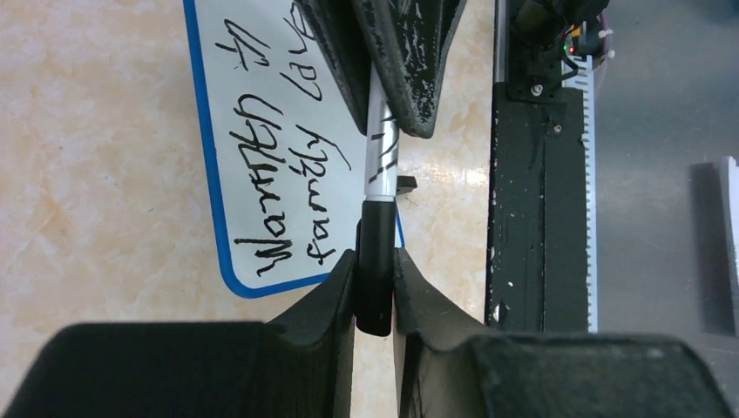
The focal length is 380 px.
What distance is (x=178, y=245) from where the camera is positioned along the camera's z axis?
378 millimetres

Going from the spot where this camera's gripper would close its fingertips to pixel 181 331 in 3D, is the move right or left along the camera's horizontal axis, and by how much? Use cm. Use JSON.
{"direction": "left", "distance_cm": 1.8}

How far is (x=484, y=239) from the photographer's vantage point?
1.392 ft

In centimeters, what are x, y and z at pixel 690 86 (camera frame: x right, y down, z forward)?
(41.7, -16.2, 49.1)

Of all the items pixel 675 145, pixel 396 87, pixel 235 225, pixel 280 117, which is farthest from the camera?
pixel 675 145

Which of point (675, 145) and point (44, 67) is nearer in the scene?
point (44, 67)

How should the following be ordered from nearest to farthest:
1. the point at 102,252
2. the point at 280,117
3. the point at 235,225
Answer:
the point at 235,225 → the point at 280,117 → the point at 102,252

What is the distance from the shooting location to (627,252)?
1.441ft

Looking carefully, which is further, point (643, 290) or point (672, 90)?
point (672, 90)

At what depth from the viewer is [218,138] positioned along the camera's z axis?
0.748ft

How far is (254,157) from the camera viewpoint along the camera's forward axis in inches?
9.76

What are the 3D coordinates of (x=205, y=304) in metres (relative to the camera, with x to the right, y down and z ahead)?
(-0.169, 0.095, 0.373)

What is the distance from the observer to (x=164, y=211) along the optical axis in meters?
0.38

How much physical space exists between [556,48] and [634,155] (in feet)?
0.54

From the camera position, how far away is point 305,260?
0.868 feet

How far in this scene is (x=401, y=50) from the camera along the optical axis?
0.342 feet

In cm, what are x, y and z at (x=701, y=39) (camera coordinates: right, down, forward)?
(44.5, -23.1, 50.7)

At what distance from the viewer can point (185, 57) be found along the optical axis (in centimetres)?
41.1

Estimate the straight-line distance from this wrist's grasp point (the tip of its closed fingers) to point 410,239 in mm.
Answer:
267

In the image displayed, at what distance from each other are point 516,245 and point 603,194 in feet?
0.42

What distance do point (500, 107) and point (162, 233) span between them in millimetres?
401

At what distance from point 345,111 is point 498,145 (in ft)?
0.65

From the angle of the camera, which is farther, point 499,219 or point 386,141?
point 499,219

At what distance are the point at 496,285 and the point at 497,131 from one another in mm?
179

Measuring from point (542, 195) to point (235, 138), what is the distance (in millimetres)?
349

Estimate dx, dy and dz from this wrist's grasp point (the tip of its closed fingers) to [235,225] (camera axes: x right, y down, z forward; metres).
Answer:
(-0.083, -0.010, 0.075)

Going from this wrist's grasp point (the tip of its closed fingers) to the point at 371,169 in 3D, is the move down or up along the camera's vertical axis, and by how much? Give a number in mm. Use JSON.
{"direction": "up", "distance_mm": 31}
